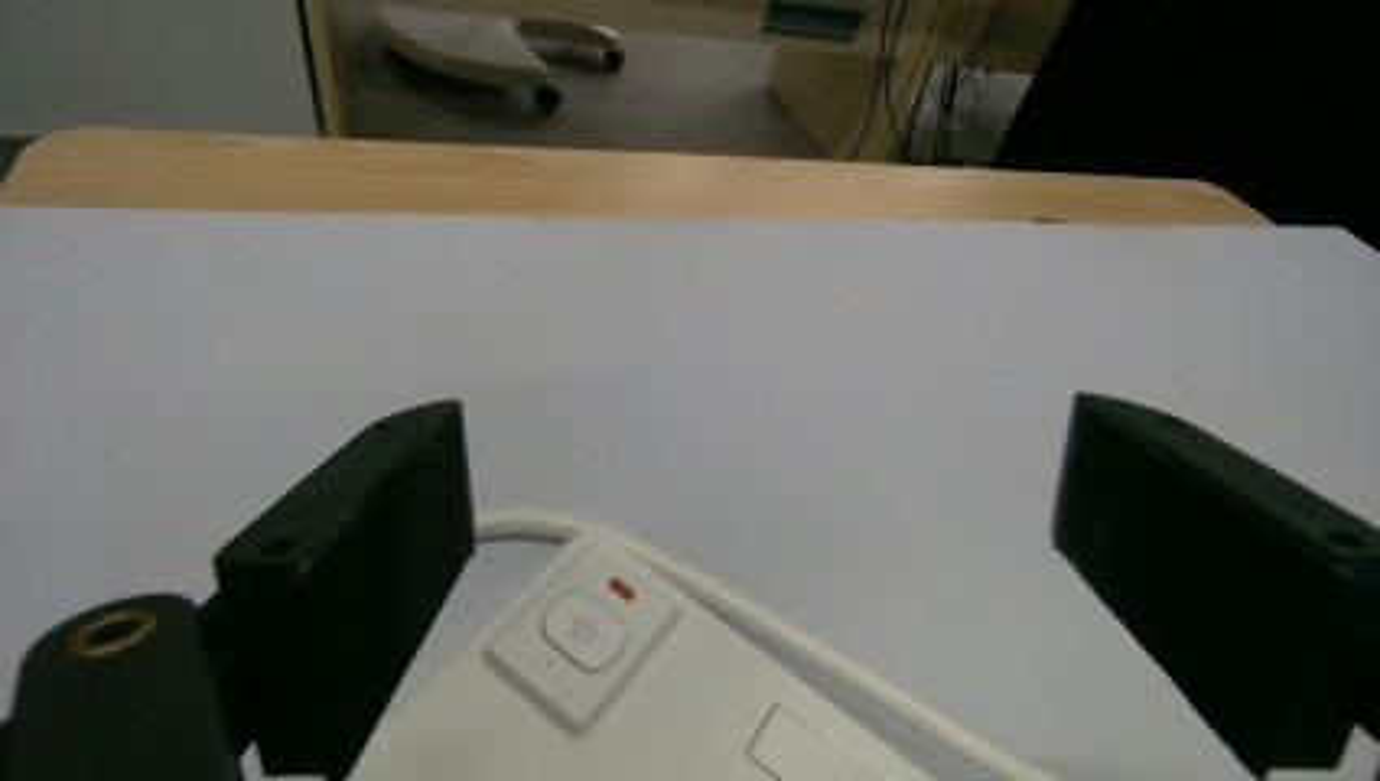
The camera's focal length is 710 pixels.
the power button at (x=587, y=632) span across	0.012 metres
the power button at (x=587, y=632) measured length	0.017 metres
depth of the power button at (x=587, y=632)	0.159 metres
